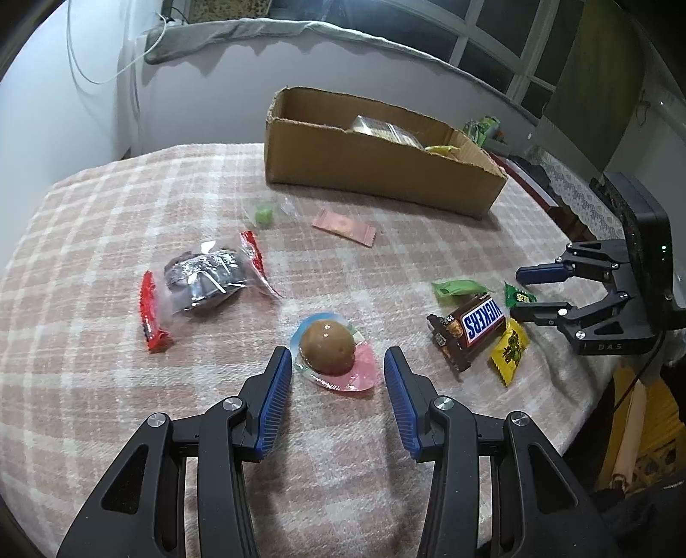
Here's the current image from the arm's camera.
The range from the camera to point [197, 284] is 12.5 centimetres.
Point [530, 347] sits 17.1 centimetres from the camera.
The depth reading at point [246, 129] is 59.8 centimetres.
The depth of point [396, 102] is 65.9 centimetres.
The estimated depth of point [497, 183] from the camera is 22.9 centimetres.
